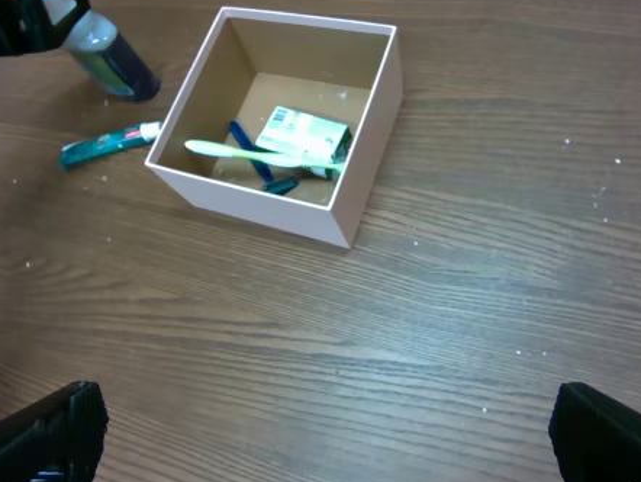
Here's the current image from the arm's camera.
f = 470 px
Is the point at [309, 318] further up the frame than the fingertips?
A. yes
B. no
A
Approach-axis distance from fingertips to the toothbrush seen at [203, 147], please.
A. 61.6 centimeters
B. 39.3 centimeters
B
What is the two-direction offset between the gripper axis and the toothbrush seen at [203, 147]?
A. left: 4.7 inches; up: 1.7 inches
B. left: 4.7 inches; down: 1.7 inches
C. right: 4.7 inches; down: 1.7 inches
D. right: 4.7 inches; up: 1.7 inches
B
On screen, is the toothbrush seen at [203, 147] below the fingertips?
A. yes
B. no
B
